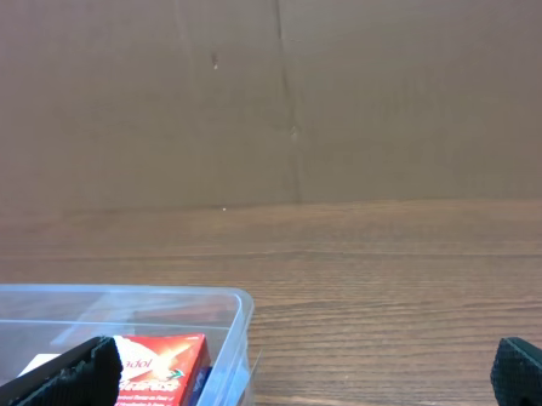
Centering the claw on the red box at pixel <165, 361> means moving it 9.2 centimetres left and 12.8 centimetres down.
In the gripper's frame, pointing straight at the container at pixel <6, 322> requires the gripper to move down.
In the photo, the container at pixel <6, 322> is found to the left of the gripper.
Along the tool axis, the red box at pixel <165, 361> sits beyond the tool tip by 12.8 centimetres.
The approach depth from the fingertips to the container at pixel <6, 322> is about 18.6 centimetres.
